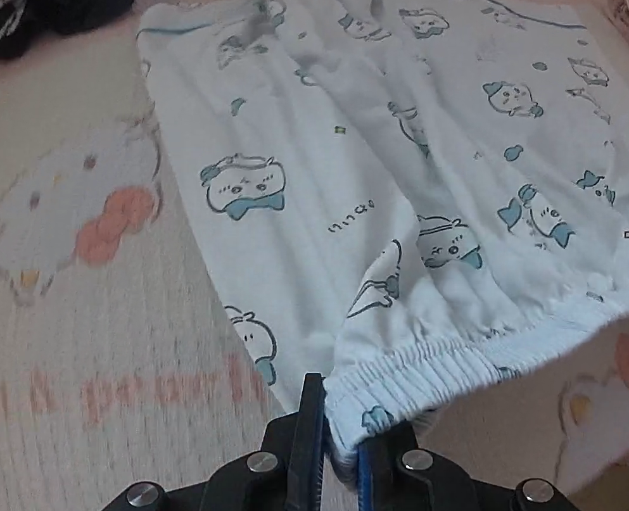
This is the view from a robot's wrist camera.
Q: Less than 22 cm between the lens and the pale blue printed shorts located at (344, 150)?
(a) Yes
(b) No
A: a
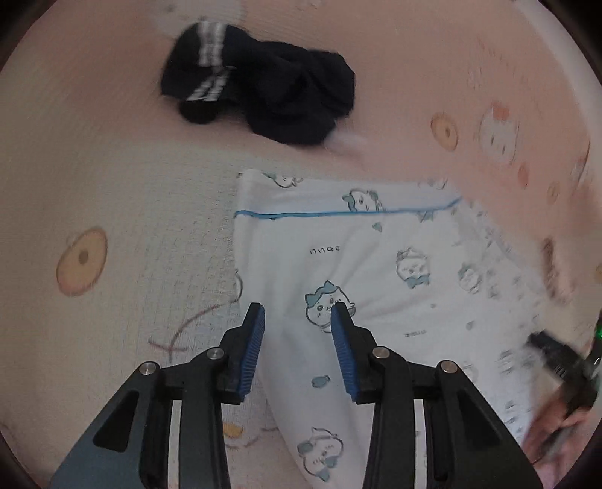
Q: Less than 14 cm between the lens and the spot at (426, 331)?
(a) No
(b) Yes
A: a
